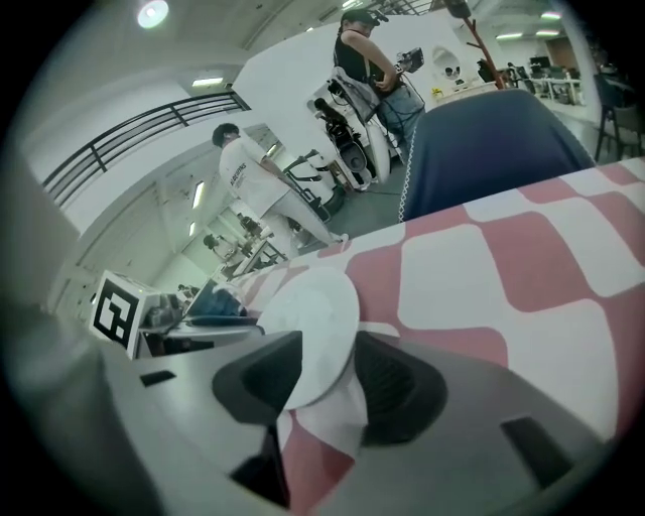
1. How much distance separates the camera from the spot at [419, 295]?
0.10 meters
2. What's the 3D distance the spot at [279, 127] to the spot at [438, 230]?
3.81 meters
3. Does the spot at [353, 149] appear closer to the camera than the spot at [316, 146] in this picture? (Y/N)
Y
